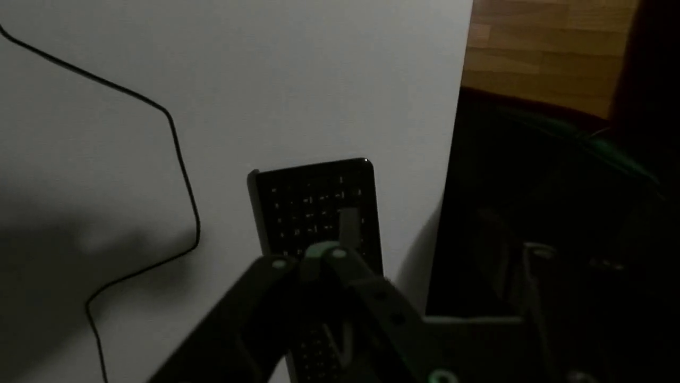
Now determine: pixel x=67, y=325 or pixel x=35, y=132, which is farther from the camera? Tell me briefly. Pixel x=67, y=325 is further away.
Which is more close to camera, the keyboard @ x=311, y=199 or pixel x=397, y=294? Tell me briefly. It's pixel x=397, y=294.
Camera distance of pixel x=374, y=150? Tell me briefly. Depth: 46.7 centimetres.
If you stretched a string from pixel x=64, y=70 straight to the keyboard @ x=311, y=199, how long would it be? Tell me briefly. Looks like 29.5 centimetres.
Any idea how far pixel x=67, y=325 is from pixel x=35, y=132? Tell me briefly. Somewhere around 26.5 centimetres.
Distance of pixel x=401, y=209 from the lens? Tell me briefly. It's roughly 49.7 centimetres from the lens.
